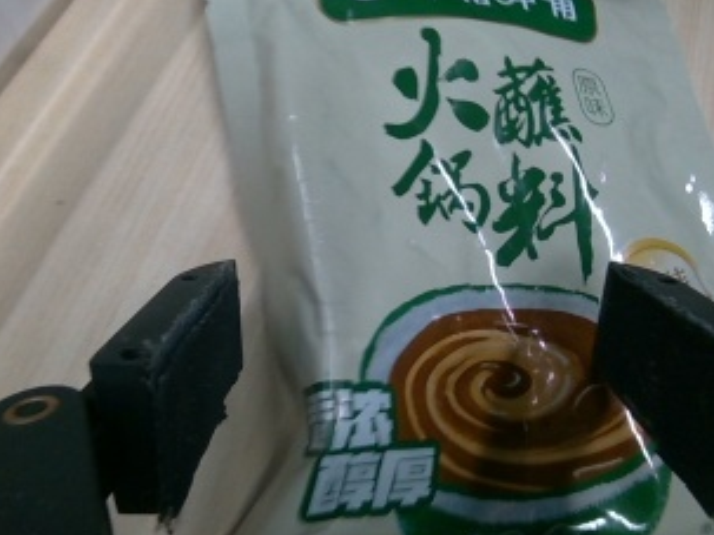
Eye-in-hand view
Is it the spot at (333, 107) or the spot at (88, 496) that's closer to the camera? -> The spot at (88, 496)
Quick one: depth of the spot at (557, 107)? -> 11.5 cm
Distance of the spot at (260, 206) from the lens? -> 10.9 cm
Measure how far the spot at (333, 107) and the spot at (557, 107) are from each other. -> 5.1 cm
